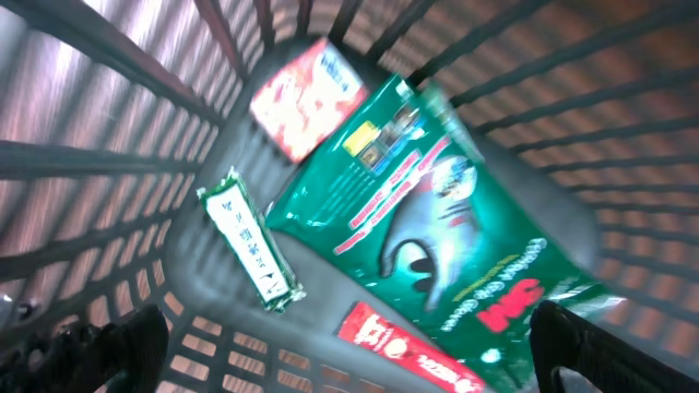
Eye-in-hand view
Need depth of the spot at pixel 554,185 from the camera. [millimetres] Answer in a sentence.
From the viewpoint of this photo, the spot at pixel 554,185 is 310 mm away.
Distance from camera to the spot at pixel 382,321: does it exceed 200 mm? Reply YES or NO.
YES
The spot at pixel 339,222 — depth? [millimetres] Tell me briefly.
The spot at pixel 339,222 sits 261 mm from the camera.
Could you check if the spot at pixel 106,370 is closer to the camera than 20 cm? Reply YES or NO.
YES
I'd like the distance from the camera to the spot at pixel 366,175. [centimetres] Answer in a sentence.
The spot at pixel 366,175 appears at a camera distance of 25.4 cm.
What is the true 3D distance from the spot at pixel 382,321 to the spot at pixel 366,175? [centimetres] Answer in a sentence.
The real-world distance between the spot at pixel 382,321 and the spot at pixel 366,175 is approximately 13.3 cm.
